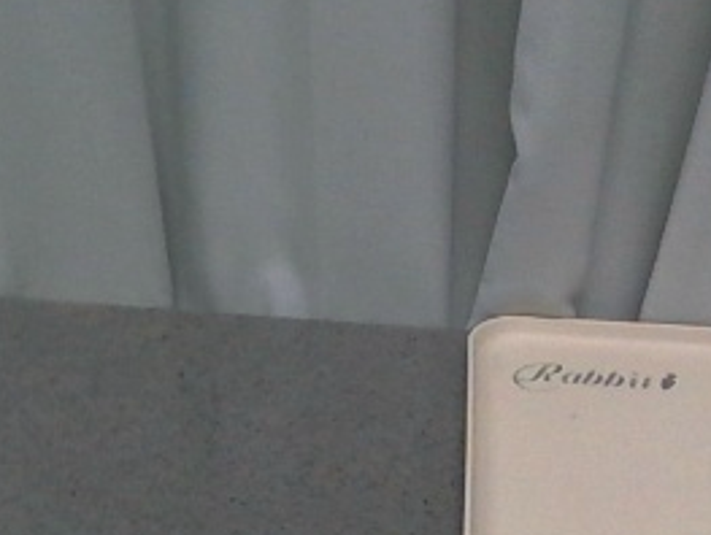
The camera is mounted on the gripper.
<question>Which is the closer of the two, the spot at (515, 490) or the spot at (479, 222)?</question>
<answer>The spot at (515, 490).</answer>
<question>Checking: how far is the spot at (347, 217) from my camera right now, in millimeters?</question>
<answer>676 mm.</answer>
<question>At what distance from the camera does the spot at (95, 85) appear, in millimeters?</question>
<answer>660 mm.</answer>
